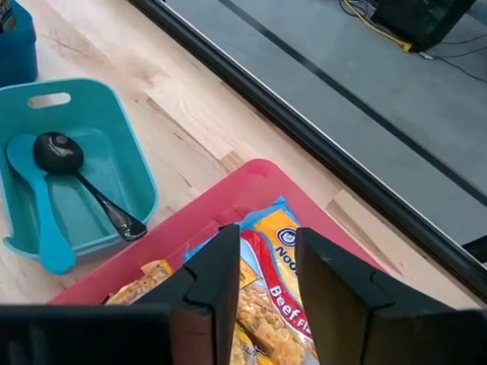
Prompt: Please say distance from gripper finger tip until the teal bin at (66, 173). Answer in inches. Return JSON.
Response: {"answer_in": 9.8}

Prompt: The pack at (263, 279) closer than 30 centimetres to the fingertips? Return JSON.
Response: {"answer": true}

